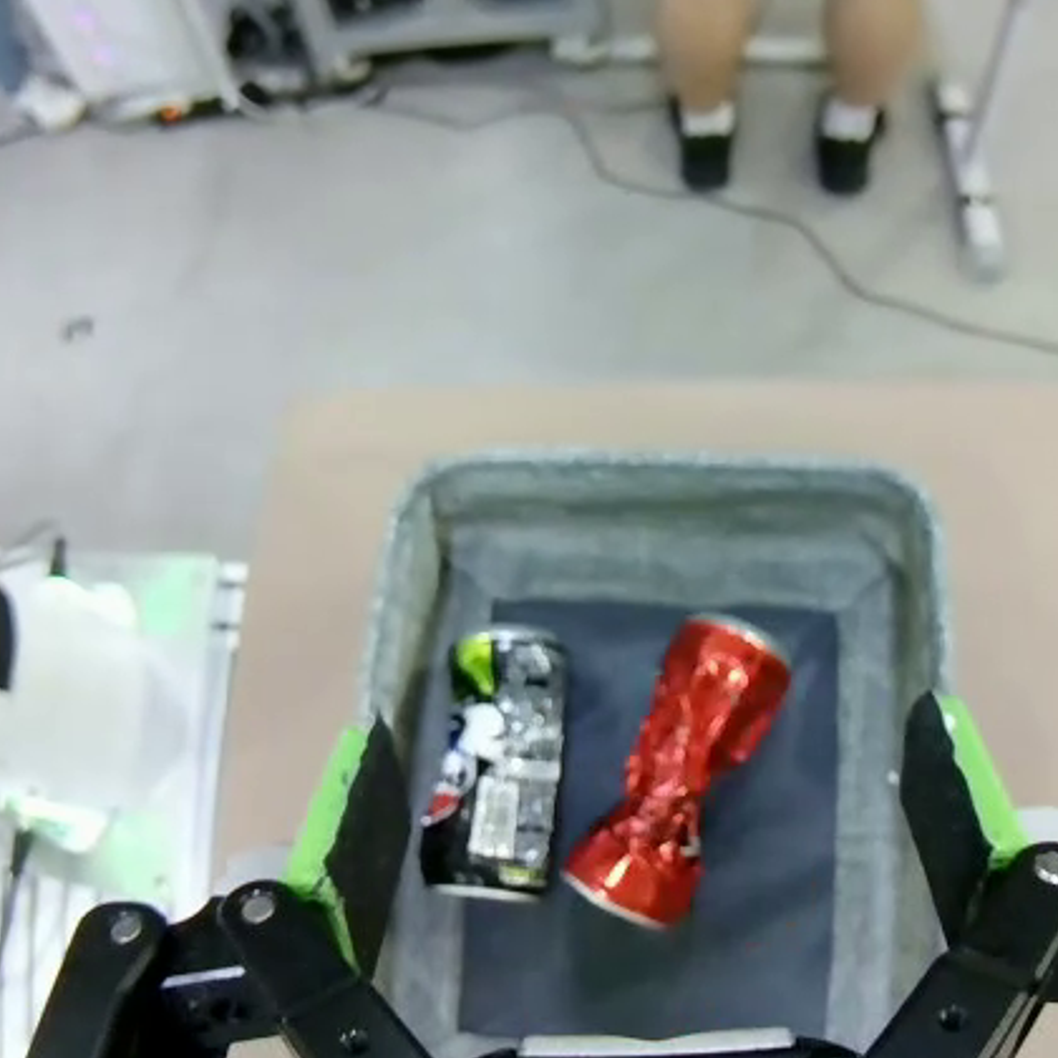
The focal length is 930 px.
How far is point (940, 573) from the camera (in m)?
0.337
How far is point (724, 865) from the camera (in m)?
0.378
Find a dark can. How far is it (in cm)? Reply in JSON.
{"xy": [492, 812], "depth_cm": 35.6}
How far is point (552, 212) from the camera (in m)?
1.675
